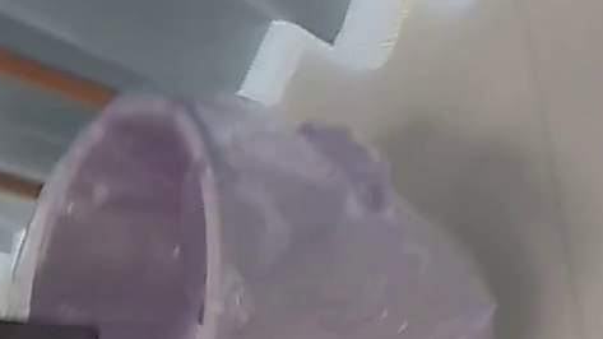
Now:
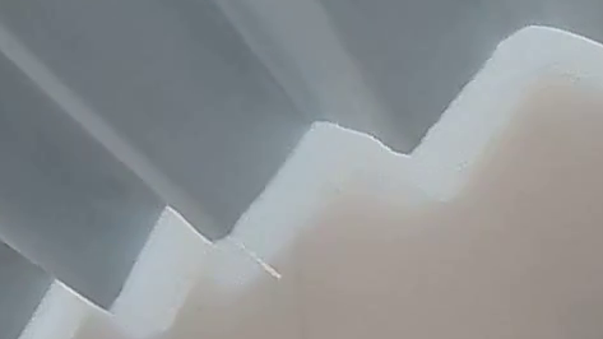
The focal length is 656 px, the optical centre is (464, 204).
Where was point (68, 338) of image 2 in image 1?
[290, 71]
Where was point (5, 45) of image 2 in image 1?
out of view
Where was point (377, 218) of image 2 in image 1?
out of view
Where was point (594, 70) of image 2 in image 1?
out of view
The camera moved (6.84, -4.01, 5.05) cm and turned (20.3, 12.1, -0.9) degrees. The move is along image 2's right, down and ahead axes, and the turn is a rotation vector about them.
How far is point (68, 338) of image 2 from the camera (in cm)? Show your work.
In image 1: (290, 71)
Lens distortion: too large to triangulate
Estimated depth: about 68.7 cm
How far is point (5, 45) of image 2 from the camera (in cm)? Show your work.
In image 1: out of view, so can't triangulate
Estimated depth: about 42.0 cm
